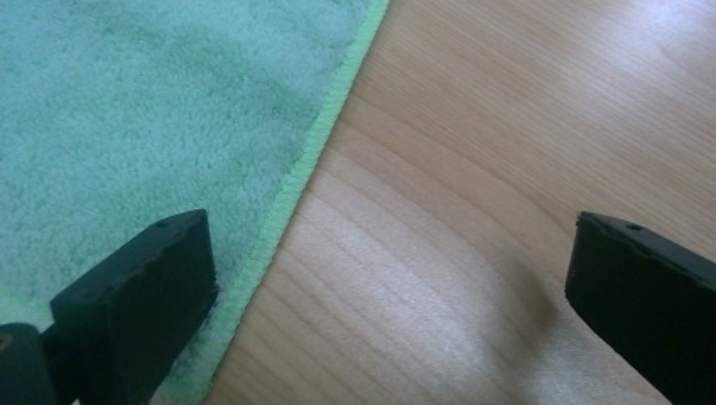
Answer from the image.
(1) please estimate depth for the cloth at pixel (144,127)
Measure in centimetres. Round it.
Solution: 12 cm
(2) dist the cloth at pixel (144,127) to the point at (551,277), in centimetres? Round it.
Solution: 13 cm
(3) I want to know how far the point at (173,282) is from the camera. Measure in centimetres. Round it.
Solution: 7 cm
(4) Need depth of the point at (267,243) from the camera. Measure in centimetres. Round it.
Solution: 10 cm
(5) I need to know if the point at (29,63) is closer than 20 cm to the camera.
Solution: yes
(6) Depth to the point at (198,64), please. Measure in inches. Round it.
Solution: 5 in
